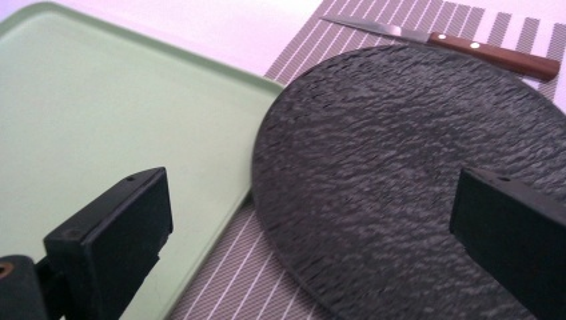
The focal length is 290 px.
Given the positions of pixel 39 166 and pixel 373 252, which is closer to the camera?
pixel 373 252

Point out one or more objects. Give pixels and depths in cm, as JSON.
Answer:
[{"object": "knife", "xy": [454, 46], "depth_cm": 24.5}, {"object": "placemat", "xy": [240, 280], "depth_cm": 18.2}, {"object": "textured dark plate", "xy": [401, 180], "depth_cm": 19.0}]

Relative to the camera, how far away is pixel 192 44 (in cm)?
30.0

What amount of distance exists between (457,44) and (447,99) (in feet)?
0.222

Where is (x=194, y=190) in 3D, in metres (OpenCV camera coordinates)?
(-0.066, 0.023, 0.216)

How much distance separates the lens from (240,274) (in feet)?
0.604

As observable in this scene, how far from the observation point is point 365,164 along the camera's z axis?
197mm

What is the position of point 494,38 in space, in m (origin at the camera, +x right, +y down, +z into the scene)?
(0.190, -0.109, 0.258)

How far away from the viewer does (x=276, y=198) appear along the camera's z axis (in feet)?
0.601

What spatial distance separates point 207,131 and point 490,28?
0.272 meters

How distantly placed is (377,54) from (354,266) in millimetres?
165

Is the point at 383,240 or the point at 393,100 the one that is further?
the point at 393,100

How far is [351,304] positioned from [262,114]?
15.5 cm

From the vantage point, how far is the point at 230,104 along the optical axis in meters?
0.251

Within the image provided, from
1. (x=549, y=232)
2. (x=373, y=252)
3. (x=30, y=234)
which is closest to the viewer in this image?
(x=549, y=232)

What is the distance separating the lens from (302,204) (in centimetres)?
18.3

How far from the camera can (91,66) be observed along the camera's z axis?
0.978ft

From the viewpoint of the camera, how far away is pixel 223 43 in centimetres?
29.6
